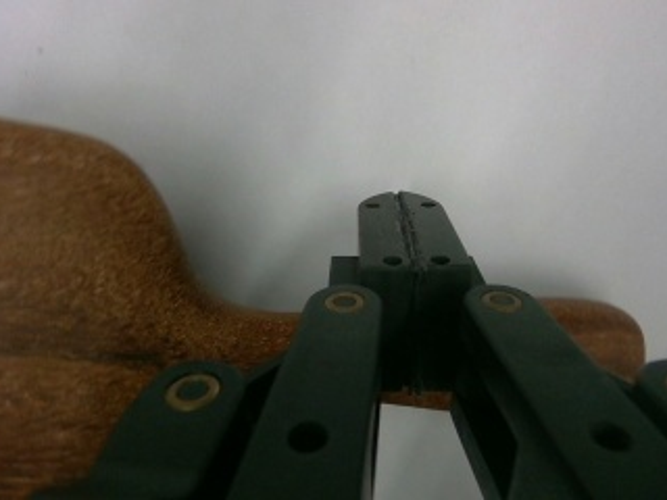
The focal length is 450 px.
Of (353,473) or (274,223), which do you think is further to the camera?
(274,223)

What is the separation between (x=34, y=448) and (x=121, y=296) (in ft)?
0.106

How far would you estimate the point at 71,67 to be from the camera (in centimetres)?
11.4

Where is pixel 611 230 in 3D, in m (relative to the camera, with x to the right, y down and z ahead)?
(0.077, -0.005, 0.120)

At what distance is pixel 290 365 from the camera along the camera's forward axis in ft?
0.209

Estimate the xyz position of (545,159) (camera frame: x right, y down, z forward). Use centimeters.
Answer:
(5.7, -2.4, 11.7)

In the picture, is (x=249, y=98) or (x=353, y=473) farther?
(x=249, y=98)

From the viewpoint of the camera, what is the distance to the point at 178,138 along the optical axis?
116mm

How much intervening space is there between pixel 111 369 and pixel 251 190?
52 millimetres

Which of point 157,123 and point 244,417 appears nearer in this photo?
point 244,417

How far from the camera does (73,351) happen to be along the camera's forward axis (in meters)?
0.090

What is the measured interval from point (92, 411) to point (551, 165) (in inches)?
4.76

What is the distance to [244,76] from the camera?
115 mm

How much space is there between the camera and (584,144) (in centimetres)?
11.7

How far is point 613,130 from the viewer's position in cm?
11.6

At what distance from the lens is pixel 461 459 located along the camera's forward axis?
0.127 m

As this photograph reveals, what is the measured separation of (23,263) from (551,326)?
9.5cm
